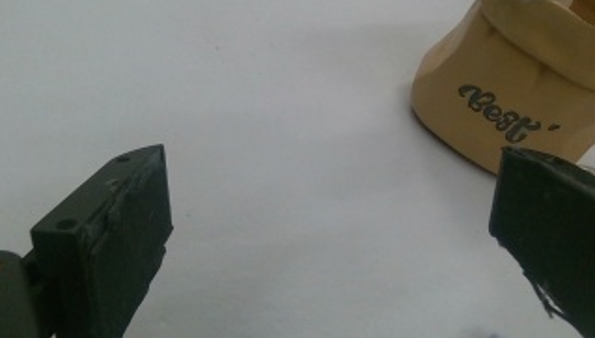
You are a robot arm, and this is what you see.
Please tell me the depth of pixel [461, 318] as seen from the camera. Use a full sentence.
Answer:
In camera coordinates, pixel [461, 318] has a depth of 5.8 in.
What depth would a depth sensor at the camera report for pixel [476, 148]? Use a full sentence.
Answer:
Along the camera's viewing axis, pixel [476, 148] is 7.2 in out.
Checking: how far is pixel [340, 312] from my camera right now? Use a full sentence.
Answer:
The distance between the lens and pixel [340, 312] is 5.5 in.
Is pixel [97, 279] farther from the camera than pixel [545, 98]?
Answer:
No
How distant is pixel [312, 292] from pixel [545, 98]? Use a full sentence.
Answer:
The segment joining pixel [545, 98] and pixel [312, 292] has a length of 4.4 in.
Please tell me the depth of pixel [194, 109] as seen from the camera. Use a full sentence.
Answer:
Seen from the camera, pixel [194, 109] lies at a depth of 7.1 in.
